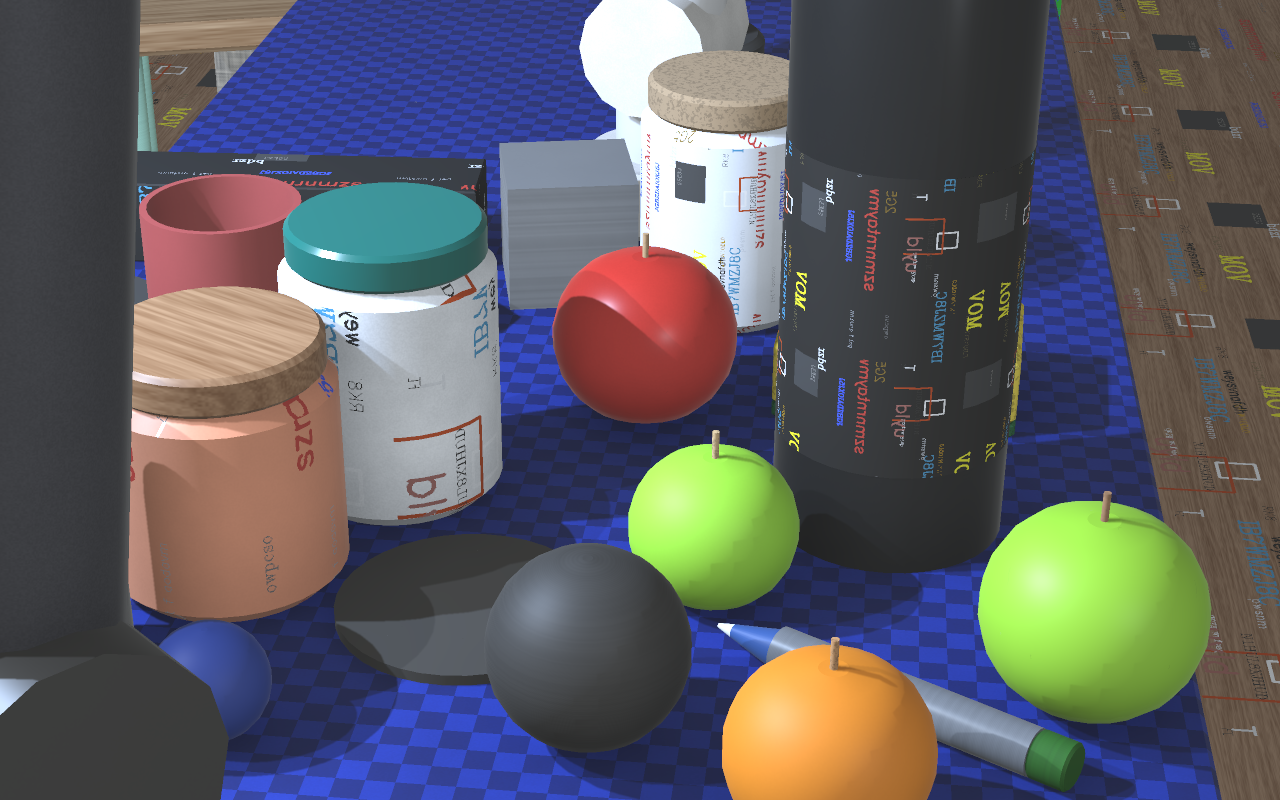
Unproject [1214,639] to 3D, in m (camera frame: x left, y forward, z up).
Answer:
(-0.509, 1.917, -0.212)

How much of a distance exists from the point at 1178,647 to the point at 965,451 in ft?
0.41

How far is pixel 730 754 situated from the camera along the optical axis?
25.15 inches

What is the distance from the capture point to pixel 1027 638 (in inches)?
27.01

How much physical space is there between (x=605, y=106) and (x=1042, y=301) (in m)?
0.34

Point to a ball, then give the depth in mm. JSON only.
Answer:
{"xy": [588, 647], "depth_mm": 660}

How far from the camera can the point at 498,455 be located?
842 mm

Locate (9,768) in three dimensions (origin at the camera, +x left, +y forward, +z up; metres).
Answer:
(0.134, 0.460, -0.078)

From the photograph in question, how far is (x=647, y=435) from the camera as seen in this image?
89.1 cm

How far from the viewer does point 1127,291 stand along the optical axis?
101.61 inches

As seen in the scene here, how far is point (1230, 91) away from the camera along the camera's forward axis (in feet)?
10.59

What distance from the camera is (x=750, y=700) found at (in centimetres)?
63.8

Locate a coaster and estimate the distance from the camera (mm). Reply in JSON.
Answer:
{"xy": [429, 605], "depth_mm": 768}

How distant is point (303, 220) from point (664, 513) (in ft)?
0.59

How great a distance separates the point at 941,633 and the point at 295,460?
0.766ft

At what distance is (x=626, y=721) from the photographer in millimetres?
670

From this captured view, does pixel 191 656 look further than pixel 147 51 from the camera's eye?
No

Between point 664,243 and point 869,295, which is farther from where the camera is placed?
point 664,243

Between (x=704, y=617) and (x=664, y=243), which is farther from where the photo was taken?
(x=664, y=243)
